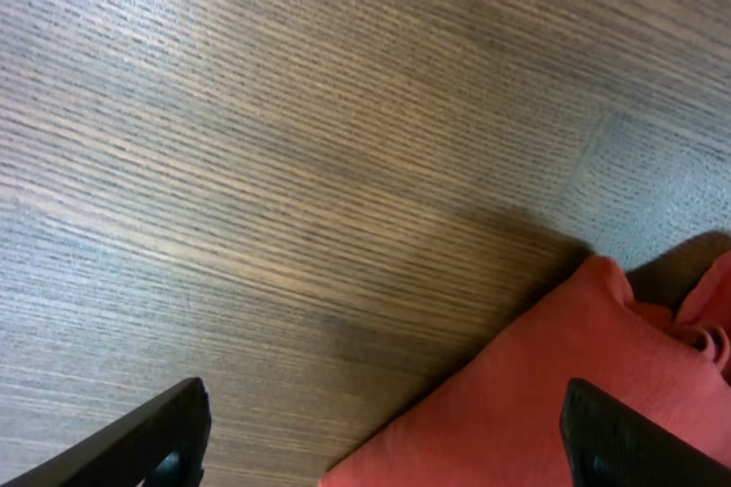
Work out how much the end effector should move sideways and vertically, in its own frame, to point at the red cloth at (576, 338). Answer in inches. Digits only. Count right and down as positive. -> [+2.5, +0.9]
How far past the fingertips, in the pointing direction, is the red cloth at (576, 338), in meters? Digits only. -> 0.049
